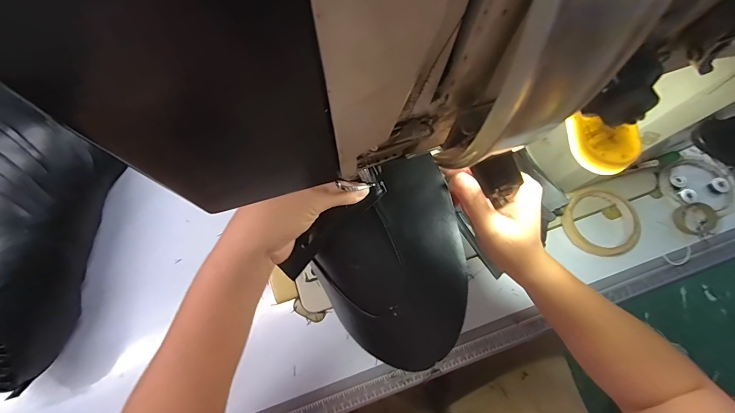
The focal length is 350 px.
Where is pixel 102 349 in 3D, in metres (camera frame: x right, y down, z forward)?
(-0.351, 0.190, 0.460)

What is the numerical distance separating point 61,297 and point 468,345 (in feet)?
1.580

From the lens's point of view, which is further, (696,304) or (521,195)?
(696,304)

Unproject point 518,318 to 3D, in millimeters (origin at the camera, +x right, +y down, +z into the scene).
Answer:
(186, 139, 428)

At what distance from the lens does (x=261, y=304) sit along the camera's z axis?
43.8 centimetres

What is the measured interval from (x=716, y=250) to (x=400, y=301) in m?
0.449

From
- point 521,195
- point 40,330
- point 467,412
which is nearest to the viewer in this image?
point 521,195

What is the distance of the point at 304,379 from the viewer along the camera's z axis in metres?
0.405

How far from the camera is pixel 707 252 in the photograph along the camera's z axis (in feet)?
1.438

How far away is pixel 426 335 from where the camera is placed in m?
0.264

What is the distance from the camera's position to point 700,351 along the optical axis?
1.074 m

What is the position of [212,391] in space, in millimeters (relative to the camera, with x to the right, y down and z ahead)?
(-121, 144, 271)

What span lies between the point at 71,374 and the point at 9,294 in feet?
0.451

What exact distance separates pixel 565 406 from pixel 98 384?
62.6 centimetres

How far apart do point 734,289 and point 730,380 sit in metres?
0.281

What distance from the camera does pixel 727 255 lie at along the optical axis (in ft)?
1.450

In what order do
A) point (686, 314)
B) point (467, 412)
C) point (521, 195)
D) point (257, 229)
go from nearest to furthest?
point (257, 229)
point (521, 195)
point (467, 412)
point (686, 314)

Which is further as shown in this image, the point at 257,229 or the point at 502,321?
the point at 502,321

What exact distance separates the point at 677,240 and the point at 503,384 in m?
0.301

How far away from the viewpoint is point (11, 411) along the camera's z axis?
1.338 feet

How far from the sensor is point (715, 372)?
3.418 ft

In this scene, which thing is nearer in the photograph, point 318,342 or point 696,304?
point 318,342

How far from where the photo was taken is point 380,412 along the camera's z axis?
20.20 inches
